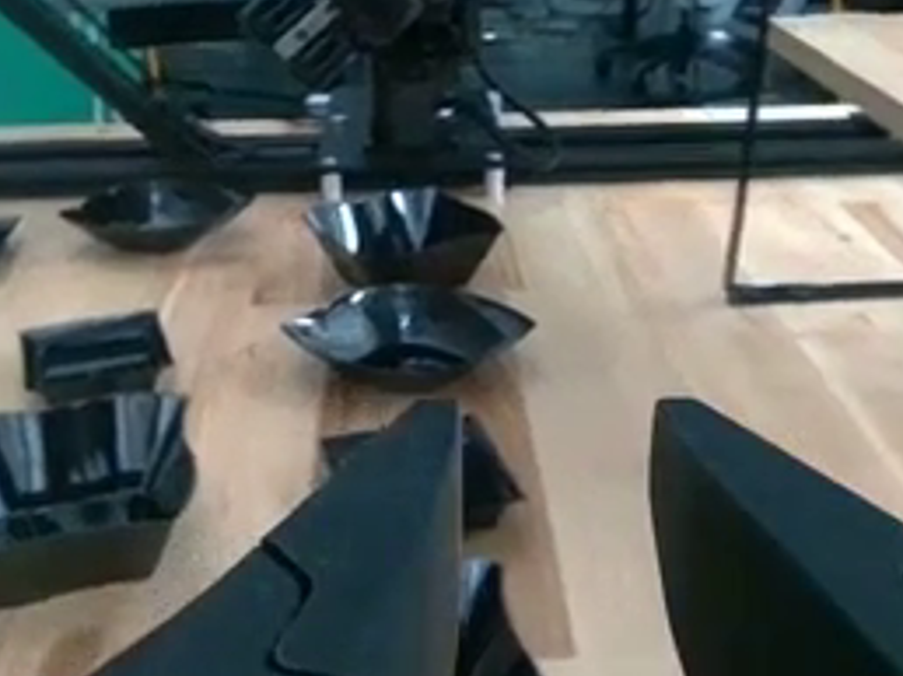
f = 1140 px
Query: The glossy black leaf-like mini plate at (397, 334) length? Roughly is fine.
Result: 100 mm
